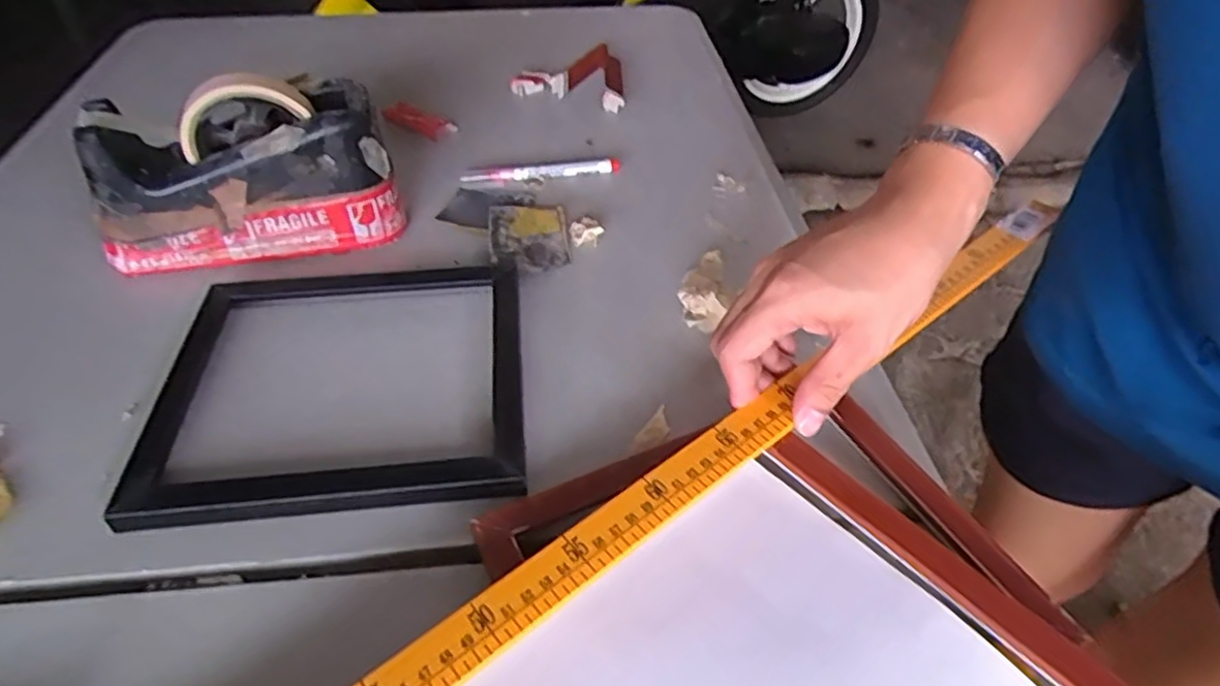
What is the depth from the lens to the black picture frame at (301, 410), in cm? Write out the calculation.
Edges: (104, 517), (527, 479)
Actual size parallel to the image plane ≈ 26.5 cm
Apparent size = sqrt((527 - 104)^2 + (517 - 479)^2) = 425 px
Focal length ≈ 700 px
Distance = focal length * actual size / apparent size = 700 * 26.5 / 425 = 43.6 cm
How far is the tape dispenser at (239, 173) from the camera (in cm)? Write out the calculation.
Edges: (88, 188), (388, 152)
Actual size parallel to the image plane ≈ 22.1 cm
Apparent size = sqrt((388 - 88)^2 + (188 - 152)^2) = 302 px
Distance = focal length * actual size / apparent size = 700 * 22.1 / 302 = 51.2 cm
